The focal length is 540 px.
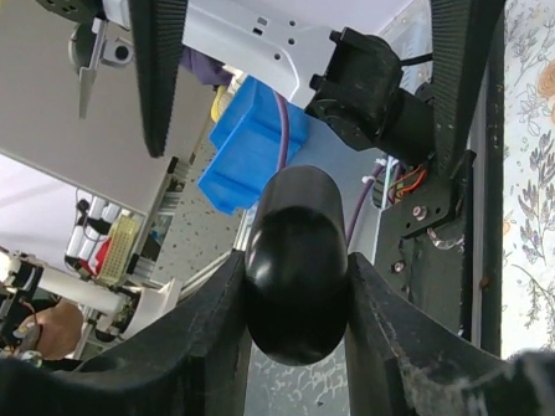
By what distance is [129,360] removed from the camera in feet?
0.24

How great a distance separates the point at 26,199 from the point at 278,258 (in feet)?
9.46

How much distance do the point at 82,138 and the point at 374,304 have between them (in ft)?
7.74

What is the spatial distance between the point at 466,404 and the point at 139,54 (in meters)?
0.12

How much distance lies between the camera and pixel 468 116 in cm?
14.4

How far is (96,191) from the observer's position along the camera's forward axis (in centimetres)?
227.1

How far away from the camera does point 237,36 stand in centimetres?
45.2

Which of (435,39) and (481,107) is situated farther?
(481,107)

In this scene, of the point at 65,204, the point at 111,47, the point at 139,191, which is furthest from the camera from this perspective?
the point at 65,204

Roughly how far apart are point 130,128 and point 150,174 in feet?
0.72

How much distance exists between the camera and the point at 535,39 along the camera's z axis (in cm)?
47.0

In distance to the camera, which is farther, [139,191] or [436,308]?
[139,191]

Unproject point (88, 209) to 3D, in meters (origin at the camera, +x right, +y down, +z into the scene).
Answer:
(-0.846, 0.003, 2.451)

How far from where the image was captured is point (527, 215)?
392 mm

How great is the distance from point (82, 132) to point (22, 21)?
0.54m

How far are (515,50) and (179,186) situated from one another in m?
2.03

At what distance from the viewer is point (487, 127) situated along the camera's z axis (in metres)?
0.48

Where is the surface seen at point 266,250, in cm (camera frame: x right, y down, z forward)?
(-0.2, 0.9, 11.7)

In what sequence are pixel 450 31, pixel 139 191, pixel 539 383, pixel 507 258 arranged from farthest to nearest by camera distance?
pixel 139 191, pixel 507 258, pixel 450 31, pixel 539 383

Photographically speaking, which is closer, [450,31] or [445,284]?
[450,31]

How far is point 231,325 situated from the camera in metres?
0.09

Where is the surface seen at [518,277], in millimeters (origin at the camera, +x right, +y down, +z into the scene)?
(172, 49, 376)

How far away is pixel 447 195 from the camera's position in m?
0.47
